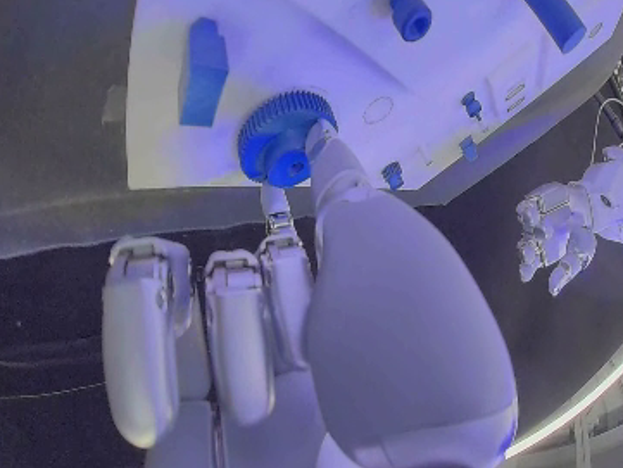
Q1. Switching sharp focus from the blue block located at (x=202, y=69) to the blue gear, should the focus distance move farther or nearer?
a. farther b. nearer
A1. a. farther

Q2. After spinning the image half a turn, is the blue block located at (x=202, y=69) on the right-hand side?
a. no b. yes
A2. b. yes

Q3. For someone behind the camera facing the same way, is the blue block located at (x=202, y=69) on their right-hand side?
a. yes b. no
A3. b. no

